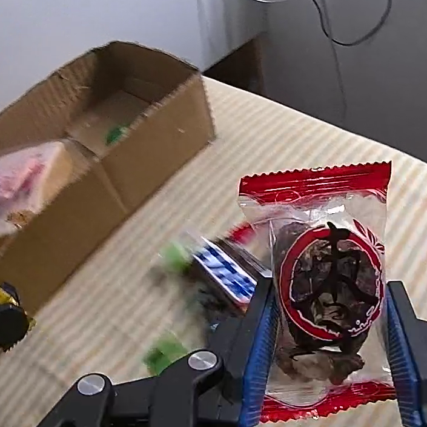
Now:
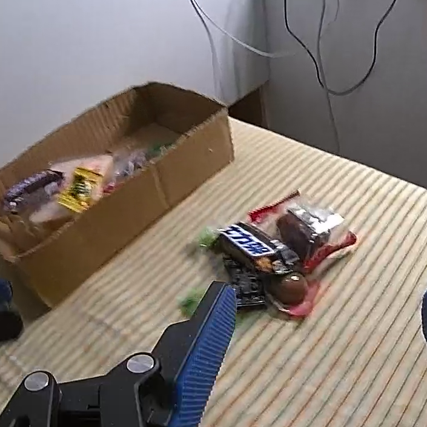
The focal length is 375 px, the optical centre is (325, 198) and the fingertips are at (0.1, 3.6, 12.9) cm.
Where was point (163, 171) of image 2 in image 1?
[114, 169]
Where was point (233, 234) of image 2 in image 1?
[210, 260]
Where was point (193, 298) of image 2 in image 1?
[162, 349]
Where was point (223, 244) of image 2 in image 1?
[198, 273]
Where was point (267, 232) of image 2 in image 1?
[255, 256]
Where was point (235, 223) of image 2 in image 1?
[214, 240]
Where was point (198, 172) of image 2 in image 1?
[166, 162]
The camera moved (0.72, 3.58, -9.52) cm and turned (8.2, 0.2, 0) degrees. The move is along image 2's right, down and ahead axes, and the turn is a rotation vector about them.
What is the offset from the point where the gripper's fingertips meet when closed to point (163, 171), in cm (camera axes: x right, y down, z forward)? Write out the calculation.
Match in image 1: (114, 169)
Lens distortion: significant, but it mostly cancels in the depth
Without the rotation = (114, 169) rotated by (-8.2, -0.2, 0) degrees = (112, 223)
Disparity in y = 223 - 171 = 52 px
Pixels from centre = 223 - 198 = 25 px
Depth = (focal length * move down - pixels from centre * move ahead) / disparity = (375 * 3.58 - 25 * (-9.52)) / 52 = (1342.5 - (-238)) / 52 = 1580.5 / 52 = 30.4 cm
Right of the camera ~ -14.1 cm
Down from the camera ~ -2.3 cm
From the fingertips = (right, down, depth) - fingertips = (-14.1, -2.3, 30.4) - (0.1, 3.6, 12.9) = (-14.2, -5.9, 17.5) cm
Would the fingertips close on that exact spot? no
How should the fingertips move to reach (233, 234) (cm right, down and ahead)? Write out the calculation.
Match in image 1: (210, 260)
Lens distortion: small
Without the rotation = (210, 260) rotated by (-8.2, -0.2, 0) degrees = (205, 317)
Disparity in y = 317 - 234 = 83 px
Pixels from centre = 317 - 198 = 119 px
Depth = (focal length * move down - pixels from centre * move ahead) / disparity = (375 * 3.58 - 119 * (-9.52)) / 83 = (1342.5 - (-1132.88)) / 83 = 2475.38 / 83 = 29.8 cm
Right of the camera ~ -7.5 cm
Down from the camera ~ 2.9 cm
From the fingertips = (right, down, depth) - fingertips = (-7.5, 2.9, 29.8) - (0.1, 3.6, 12.9) = (-7.6, -0.7, 16.9) cm
Would the fingertips close on that exact spot? no
